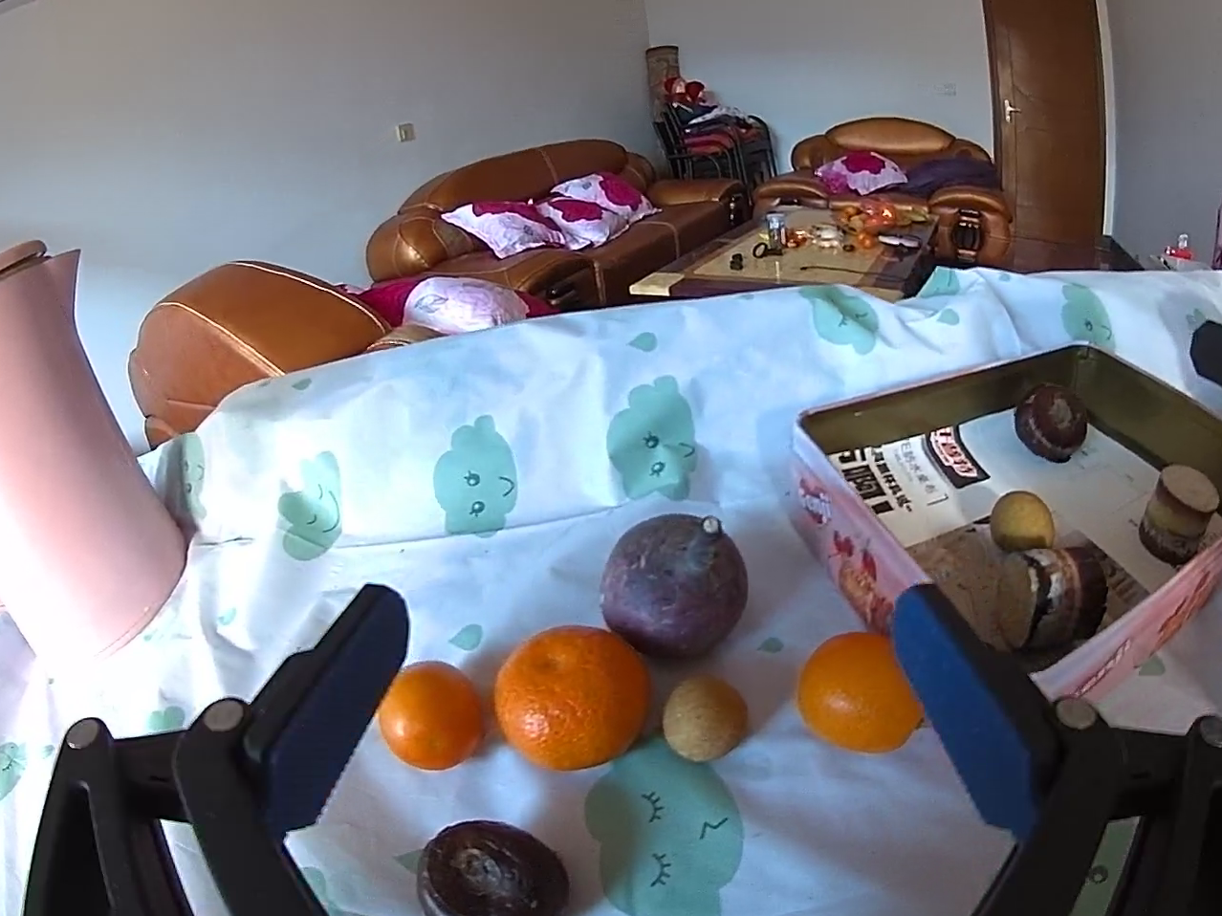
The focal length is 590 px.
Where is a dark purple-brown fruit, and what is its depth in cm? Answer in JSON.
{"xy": [672, 581], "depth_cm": 17.5}
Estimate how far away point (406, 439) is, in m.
0.29
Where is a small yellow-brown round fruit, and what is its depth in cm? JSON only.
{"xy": [704, 711], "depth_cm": 15.2}
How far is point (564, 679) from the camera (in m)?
0.15
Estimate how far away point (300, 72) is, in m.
1.84
